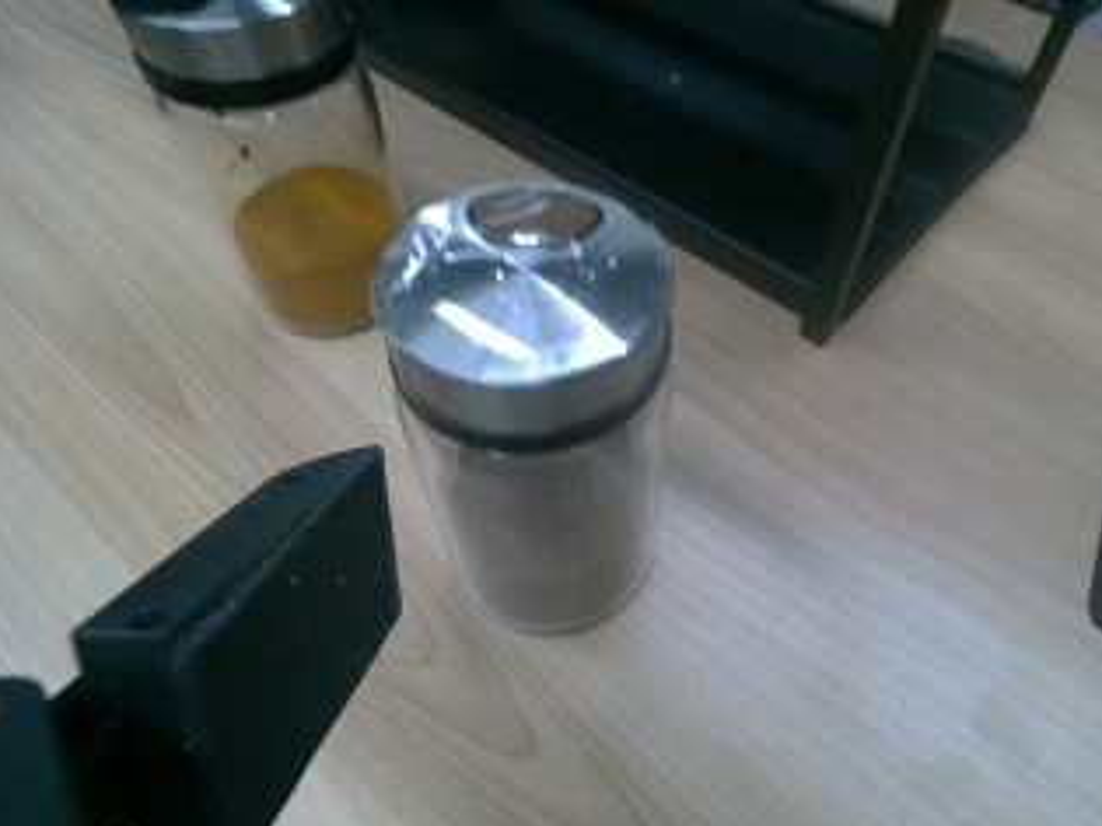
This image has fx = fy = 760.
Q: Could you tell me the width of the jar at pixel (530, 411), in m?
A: 0.053 m
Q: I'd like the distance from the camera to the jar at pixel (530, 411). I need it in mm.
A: 136 mm
